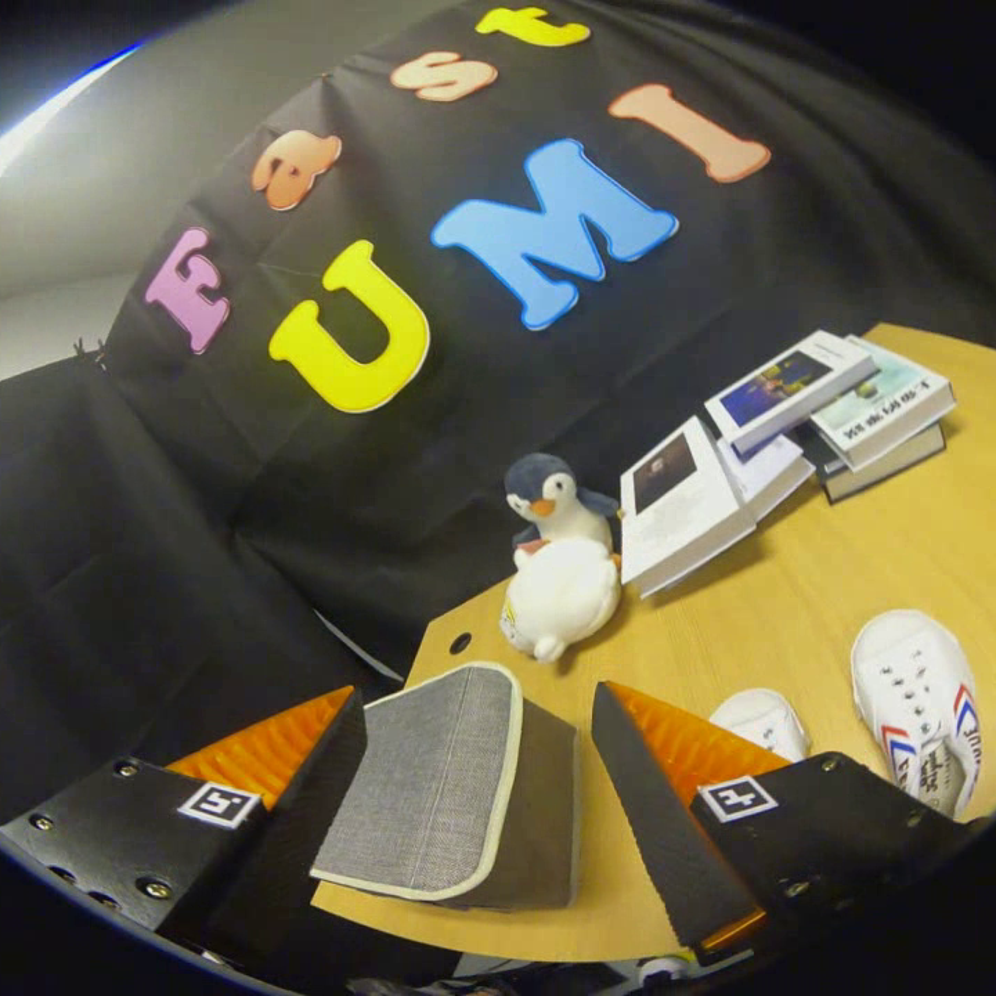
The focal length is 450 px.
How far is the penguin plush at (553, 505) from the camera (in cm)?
64.7
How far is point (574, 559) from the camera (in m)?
0.55
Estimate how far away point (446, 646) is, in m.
0.84
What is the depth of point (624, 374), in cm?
70.3
